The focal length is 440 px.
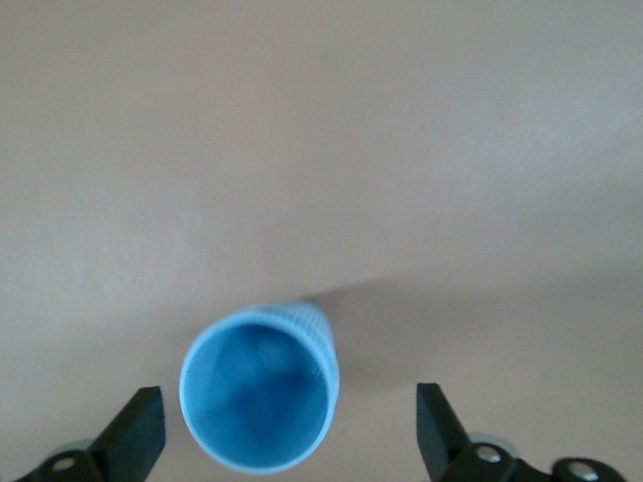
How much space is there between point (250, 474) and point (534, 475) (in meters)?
0.31

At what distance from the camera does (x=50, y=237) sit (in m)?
0.37

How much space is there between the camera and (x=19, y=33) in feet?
1.20

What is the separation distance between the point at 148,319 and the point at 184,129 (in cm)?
15.9

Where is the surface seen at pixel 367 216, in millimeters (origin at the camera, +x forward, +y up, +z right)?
(339, 19, 35)

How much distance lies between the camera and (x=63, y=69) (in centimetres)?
36.2

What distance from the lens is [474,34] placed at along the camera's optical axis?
0.33m

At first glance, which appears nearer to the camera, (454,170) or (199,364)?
(199,364)

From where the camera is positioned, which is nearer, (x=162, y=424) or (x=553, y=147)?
(x=162, y=424)

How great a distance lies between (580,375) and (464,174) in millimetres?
175

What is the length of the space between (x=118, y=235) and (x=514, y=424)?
1.150ft

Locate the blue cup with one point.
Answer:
[259,388]

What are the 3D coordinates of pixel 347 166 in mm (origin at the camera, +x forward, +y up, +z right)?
(339, 58, 21)

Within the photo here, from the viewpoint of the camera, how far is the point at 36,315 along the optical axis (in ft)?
1.22

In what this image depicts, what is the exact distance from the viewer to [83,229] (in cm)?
36.4

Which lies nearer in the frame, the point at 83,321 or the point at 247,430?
the point at 247,430

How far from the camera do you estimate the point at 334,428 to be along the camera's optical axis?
352mm

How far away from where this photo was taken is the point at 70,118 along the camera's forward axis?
36.2 cm
